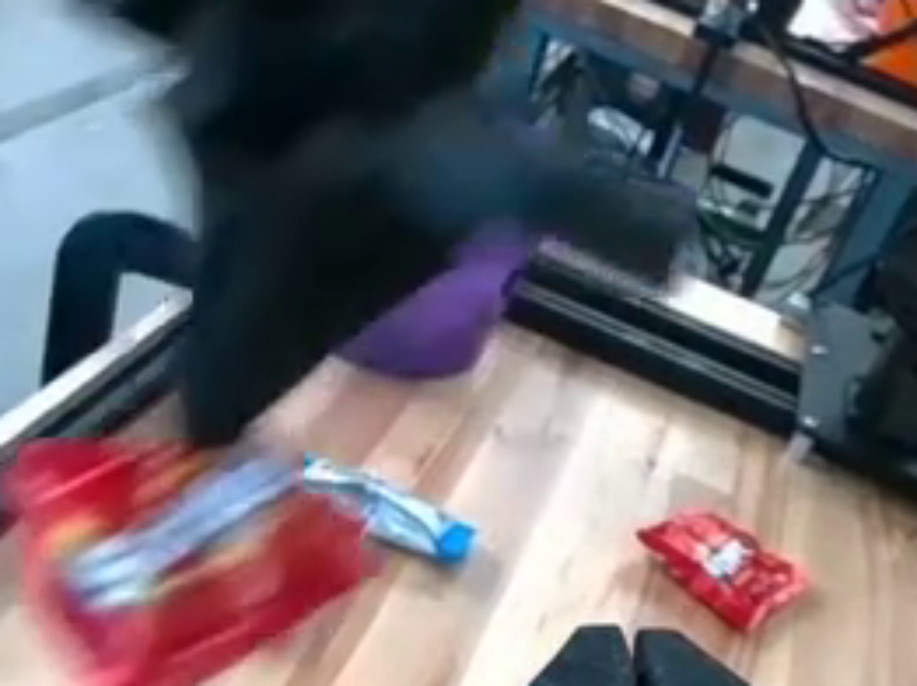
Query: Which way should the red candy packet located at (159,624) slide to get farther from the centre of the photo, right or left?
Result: Left.
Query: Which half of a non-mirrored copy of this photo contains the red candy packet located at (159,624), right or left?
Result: Left.
